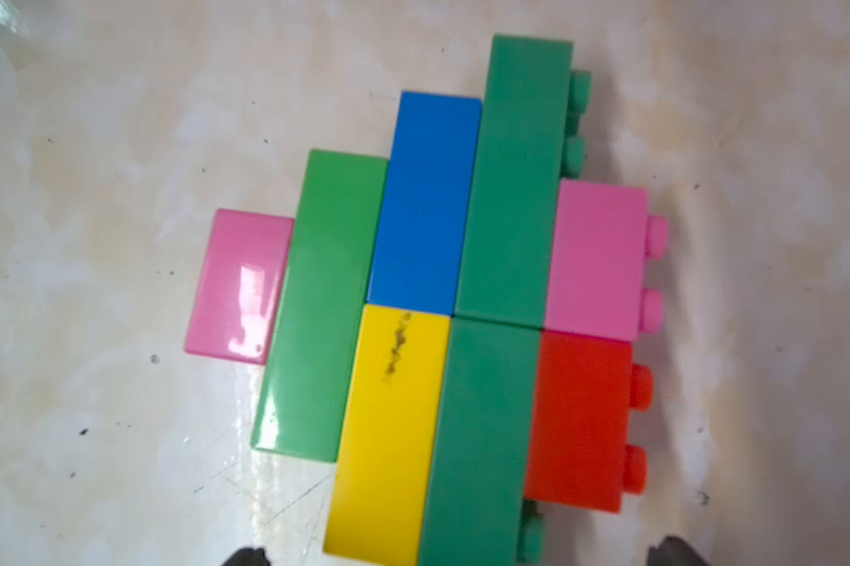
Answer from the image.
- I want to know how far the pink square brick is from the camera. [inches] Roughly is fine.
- Approximately 4 in.
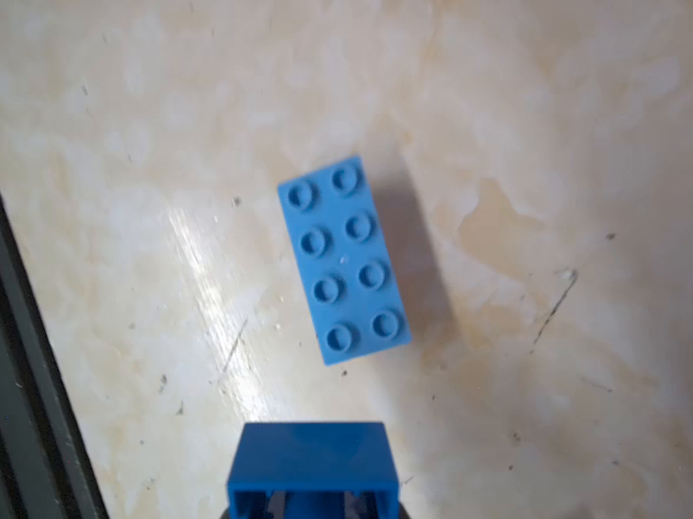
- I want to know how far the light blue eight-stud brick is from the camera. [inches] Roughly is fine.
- Approximately 5 in.
